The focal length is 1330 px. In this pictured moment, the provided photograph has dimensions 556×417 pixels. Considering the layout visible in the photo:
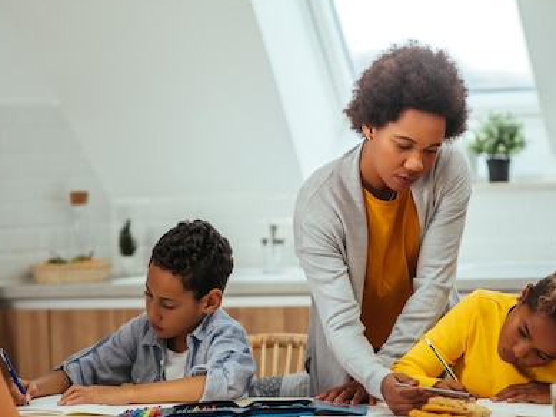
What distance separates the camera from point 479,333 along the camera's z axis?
3.06 meters

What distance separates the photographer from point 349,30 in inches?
216

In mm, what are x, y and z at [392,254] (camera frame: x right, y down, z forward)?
(279, 113, 3244)

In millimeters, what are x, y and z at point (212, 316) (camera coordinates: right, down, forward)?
(-166, 272, 3361)

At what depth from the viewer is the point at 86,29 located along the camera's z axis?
5120mm

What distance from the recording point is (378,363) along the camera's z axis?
2.86 m

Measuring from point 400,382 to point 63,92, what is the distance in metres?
2.91

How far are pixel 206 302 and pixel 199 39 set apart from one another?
6.22 feet

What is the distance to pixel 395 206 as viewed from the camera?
320 centimetres

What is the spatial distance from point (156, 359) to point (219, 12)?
1.88 m

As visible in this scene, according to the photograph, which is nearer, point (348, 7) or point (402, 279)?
point (402, 279)

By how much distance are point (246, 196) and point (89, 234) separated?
68 centimetres

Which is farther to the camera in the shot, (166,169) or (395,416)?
(166,169)

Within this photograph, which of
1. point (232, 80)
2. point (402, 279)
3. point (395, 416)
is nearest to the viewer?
point (395, 416)

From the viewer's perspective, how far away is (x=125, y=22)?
505 centimetres

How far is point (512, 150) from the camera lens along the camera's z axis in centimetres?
516

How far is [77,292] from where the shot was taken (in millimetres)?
5049

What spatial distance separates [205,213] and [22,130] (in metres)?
0.83

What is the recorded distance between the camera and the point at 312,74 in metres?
5.38

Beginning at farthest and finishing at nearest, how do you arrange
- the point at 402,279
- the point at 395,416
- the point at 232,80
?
the point at 232,80 > the point at 402,279 > the point at 395,416

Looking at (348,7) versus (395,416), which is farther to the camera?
(348,7)

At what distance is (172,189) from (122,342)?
2137 millimetres

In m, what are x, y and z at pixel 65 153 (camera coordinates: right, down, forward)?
(-0.86, -0.22, 5.40)
